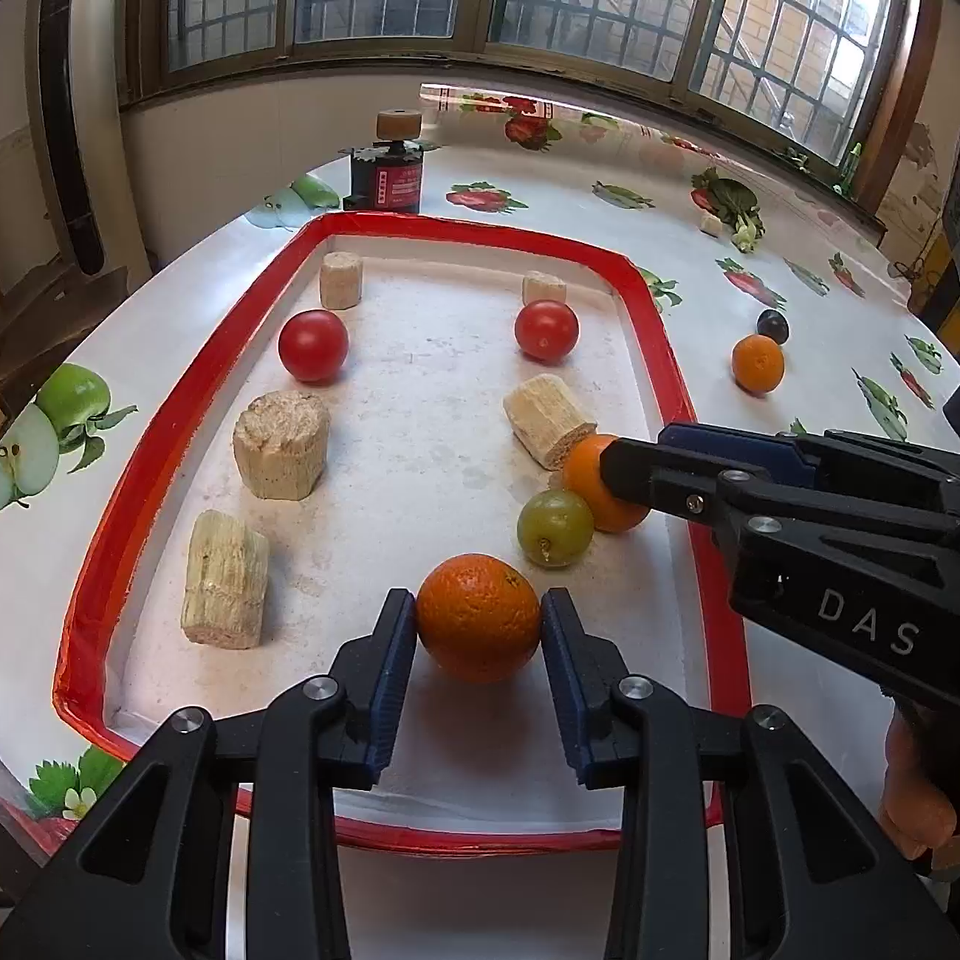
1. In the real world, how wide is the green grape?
0.025 metres
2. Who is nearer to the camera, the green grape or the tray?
the green grape
